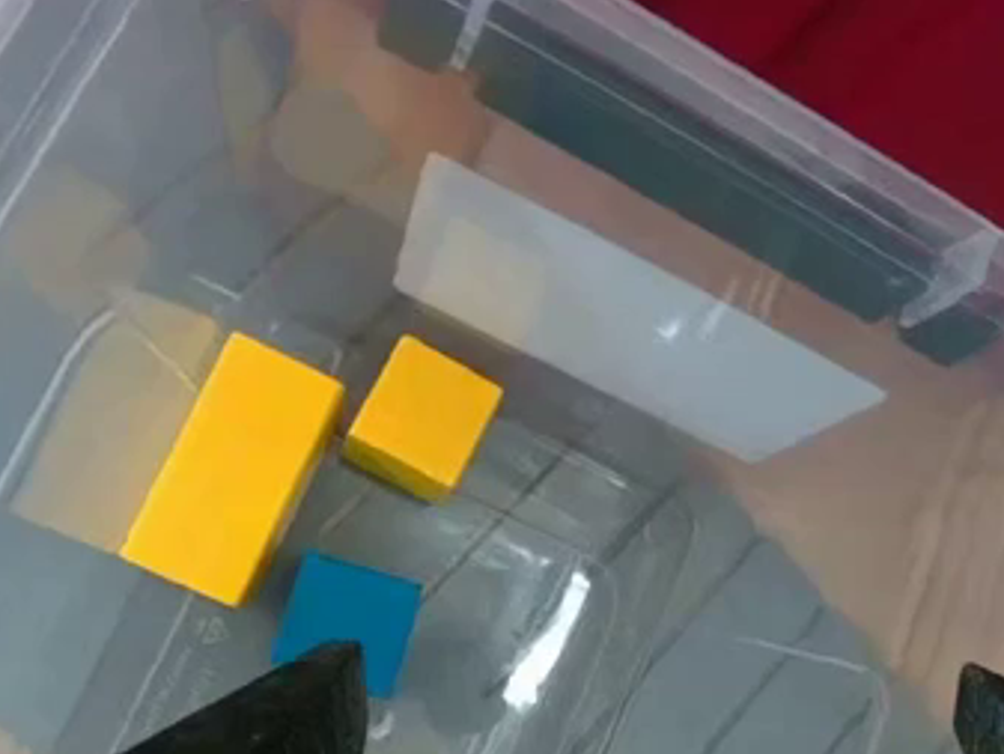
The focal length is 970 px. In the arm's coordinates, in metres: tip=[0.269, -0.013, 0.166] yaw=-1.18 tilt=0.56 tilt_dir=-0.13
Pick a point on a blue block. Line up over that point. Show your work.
Blue block: at (356, 606)
Where the gripper would land: (421, 658)
Offset right in the image ≈ -0.020 m
Offset up in the image ≈ 0.014 m
Image right, in the arm's axes = (cos(yaw), sin(yaw)) = (cos(-1.18), sin(-1.18)) = (0.381, -0.925)
Image up, in the arm's axes = (-sin(yaw), cos(yaw)) = (0.925, 0.381)
Move = offset right × image right + offset up × image up = -0.020 × (0.381, -0.925) + 0.014 × (0.925, 0.381) = (0.005, 0.024) m
Goal = tip + move = (0.269, -0.013) + (0.005, 0.024) = (0.274, 0.011) m
Distance to move = √(0.005² + 0.024²) = 0.025 m
Lined up before moving (within 0.02 m)? 0.025 ≥ 0.02, so no
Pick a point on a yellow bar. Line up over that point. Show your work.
Yellow bar: at (215, 511)
Where the gripper would land: (421, 658)
Offset right in the image ≈ -0.056 m
Offset up in the image ≈ 0.036 m
Image right, in the arm's axes = (cos(yaw), sin(yaw)) = (cos(-1.18), sin(-1.18)) = (0.381, -0.925)
Image up, in the arm's axes = (-sin(yaw), cos(yaw)) = (0.925, 0.381)
Move = offset right × image right + offset up × image up = -0.056 × (0.381, -0.925) + 0.036 × (0.925, 0.381) = (0.012, 0.066) m
Goal = tip + move = (0.269, -0.013) + (0.012, 0.066) = (0.281, 0.053) m
Distance to move = √(0.012² + 0.066²) = 0.067 m
Lined up before moving (within 0.02 m)? 0.067 ≥ 0.02, so no
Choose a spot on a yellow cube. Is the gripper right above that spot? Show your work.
Yellow cube: at (427, 406)
Where the gripper would land: (421, 658)
Offset right in the image ≈ -0.005 m
Offset up in the image ≈ 0.065 m
Image right, in the arm's axes = (cos(yaw), sin(yaw)) = (cos(-1.18), sin(-1.18)) = (0.381, -0.925)
Image up, in the arm's axes = (-sin(yaw), cos(yaw)) = (0.925, 0.381)
Move = offset right × image right + offset up × image up = -0.005 × (0.381, -0.925) + 0.065 × (0.925, 0.381) = (0.058, 0.029) m
Goal = tip + move = (0.269, -0.013) + (0.058, 0.029) = (0.327, 0.016) m
Distance to move = √(0.058² + 0.029²) = 0.065 m
Lined up (within 0.02 m)? 0.065 ≥ 0.02, so no
